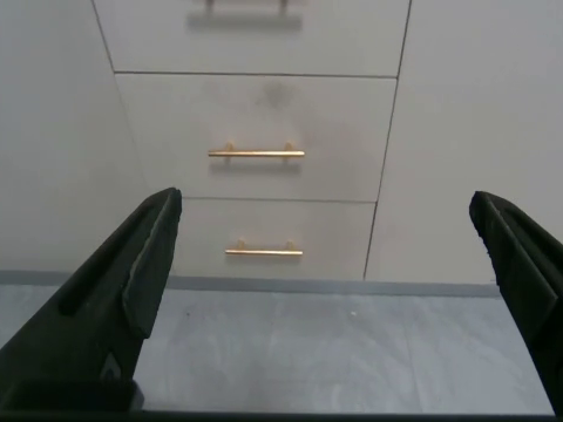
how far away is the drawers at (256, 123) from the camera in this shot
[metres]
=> 0.580
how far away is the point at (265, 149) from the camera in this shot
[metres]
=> 0.607
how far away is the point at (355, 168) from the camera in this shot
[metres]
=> 0.618
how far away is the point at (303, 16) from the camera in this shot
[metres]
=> 0.486
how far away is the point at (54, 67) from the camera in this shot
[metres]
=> 0.556
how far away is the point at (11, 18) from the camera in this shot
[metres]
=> 0.517
